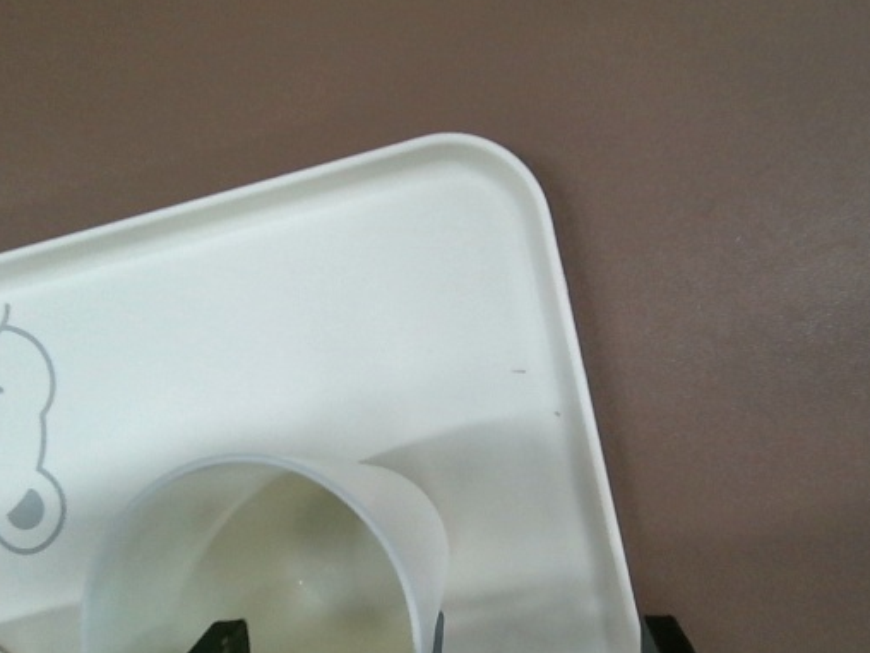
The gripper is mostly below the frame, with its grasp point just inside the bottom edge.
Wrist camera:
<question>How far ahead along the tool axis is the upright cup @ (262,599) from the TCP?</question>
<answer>Approximately 4.4 centimetres.</answer>
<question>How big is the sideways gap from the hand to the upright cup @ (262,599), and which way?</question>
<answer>Maybe 6.0 centimetres to the left.</answer>
